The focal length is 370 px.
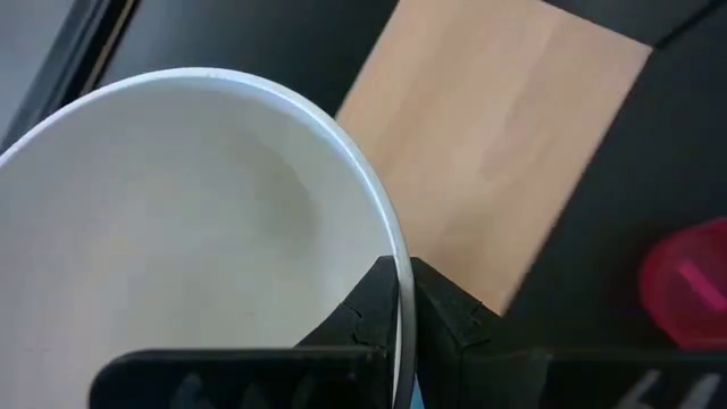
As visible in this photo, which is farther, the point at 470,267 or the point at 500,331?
the point at 470,267

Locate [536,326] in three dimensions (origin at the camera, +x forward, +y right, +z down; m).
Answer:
(0.329, 0.153, 0.106)

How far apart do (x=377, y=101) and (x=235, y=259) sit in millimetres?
206

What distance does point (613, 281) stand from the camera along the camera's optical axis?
320mm

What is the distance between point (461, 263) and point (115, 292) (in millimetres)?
233

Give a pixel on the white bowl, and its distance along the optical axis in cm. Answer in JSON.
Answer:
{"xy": [194, 238], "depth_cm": 14.9}

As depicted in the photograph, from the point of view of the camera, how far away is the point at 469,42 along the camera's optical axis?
301 mm

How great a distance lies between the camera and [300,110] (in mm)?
111

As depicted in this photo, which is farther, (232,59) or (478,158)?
(232,59)

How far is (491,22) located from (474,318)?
300 mm

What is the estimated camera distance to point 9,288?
0.432 ft

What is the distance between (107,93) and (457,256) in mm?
250

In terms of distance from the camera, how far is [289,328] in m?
0.14

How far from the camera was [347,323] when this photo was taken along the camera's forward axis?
2.61 inches

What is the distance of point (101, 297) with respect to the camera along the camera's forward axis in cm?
14.5

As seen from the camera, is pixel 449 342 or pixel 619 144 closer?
pixel 449 342

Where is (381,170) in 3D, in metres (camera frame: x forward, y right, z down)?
(0.311, 0.012, -0.032)

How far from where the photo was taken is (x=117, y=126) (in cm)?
12.6
